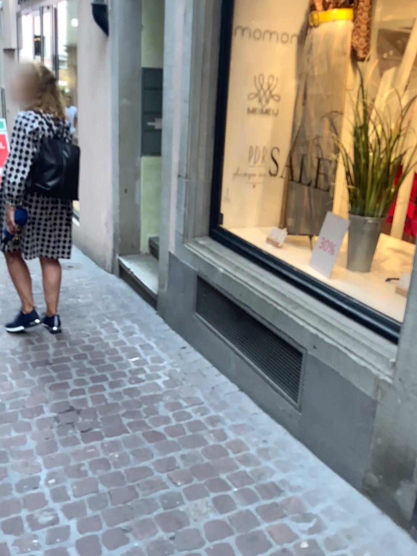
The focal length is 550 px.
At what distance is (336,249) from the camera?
307 cm

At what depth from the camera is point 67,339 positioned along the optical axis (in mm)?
3482

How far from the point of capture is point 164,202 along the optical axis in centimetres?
366

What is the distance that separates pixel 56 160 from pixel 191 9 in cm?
111

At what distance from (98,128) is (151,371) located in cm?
254

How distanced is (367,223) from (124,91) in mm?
2563

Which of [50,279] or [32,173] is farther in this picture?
[50,279]

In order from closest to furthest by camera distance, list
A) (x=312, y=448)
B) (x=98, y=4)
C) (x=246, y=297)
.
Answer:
(x=312, y=448) < (x=246, y=297) < (x=98, y=4)

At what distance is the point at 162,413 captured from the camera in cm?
267

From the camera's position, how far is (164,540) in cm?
186

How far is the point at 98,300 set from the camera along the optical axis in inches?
165

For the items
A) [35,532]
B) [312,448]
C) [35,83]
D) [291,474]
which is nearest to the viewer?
[35,532]

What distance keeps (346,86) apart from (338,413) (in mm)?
1581

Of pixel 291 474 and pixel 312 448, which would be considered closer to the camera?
pixel 291 474

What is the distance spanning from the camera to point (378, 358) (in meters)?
2.00

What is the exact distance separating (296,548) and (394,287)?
4.28 feet

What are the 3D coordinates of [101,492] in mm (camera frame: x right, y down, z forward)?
(-401, 805, 2102)

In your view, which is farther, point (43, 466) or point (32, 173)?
point (32, 173)

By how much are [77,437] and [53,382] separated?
0.57 meters

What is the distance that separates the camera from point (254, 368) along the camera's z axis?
9.12ft

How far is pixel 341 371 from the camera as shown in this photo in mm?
2133

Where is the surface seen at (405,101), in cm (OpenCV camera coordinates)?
(126, -112, 349)

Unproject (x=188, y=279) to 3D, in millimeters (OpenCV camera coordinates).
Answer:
(-122, 6, 3396)
